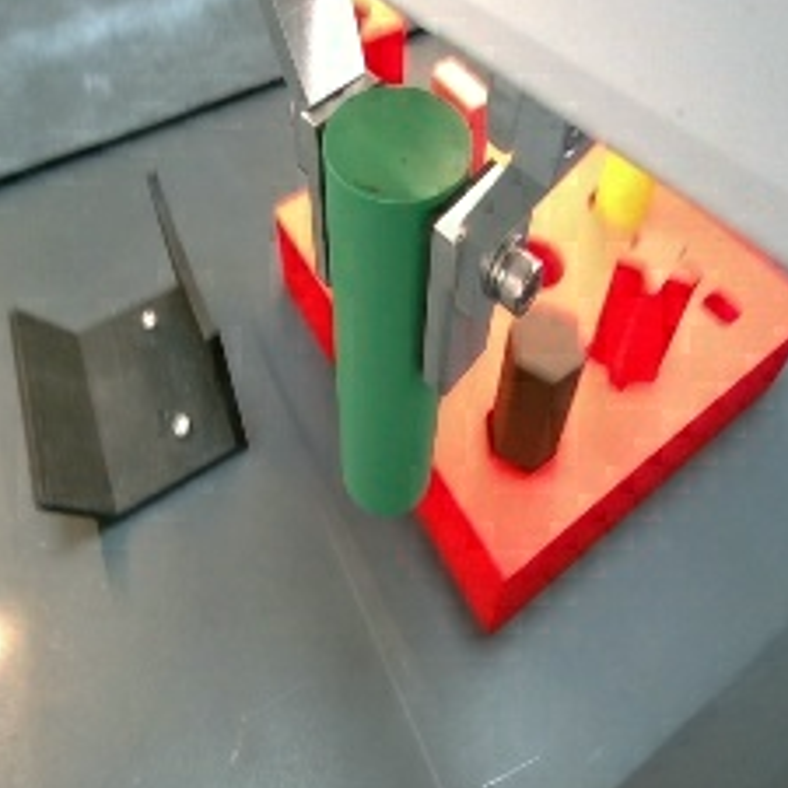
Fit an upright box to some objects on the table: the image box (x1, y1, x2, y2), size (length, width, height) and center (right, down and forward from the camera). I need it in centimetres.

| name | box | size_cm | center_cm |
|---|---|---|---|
| black metal bracket | [11, 175, 249, 522] | [11.4, 10.5, 6.1] | [-15.8, -1.0, 31.0] |

